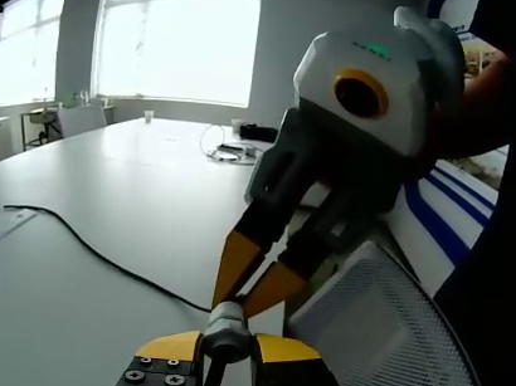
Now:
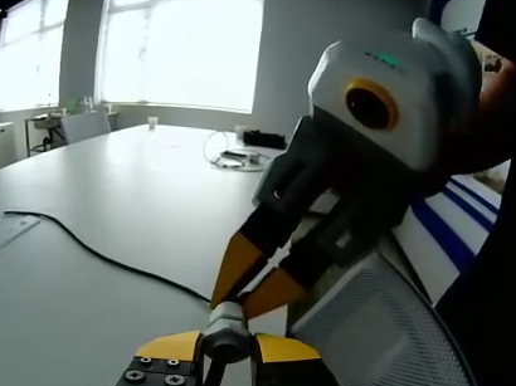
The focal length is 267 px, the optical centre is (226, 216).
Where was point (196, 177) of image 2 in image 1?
[193, 171]
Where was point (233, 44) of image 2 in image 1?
[230, 38]
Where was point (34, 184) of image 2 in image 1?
[30, 178]
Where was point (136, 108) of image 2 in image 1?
[132, 102]
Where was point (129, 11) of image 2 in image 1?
[126, 5]
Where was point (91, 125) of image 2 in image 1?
[87, 118]
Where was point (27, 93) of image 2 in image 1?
[23, 87]
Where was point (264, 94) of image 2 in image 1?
[261, 88]
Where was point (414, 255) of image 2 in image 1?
[410, 250]
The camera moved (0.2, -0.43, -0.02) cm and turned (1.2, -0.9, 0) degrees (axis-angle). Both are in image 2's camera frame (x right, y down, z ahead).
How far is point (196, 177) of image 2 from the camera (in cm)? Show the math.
Same point in image 1: (193, 171)
Lens distortion: small
With the camera's turn undone = (193, 171) rotated by (-1.2, 0.9, 0) degrees = (197, 177)
Disparity in x = 197 - 196 = 1 px, too small to triangulate
Depth by eye ≈ 89.7 cm
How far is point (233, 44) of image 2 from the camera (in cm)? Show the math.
Same point in image 1: (230, 38)
Lens distortion: too large to triangulate
Depth by eye ≈ 213.9 cm
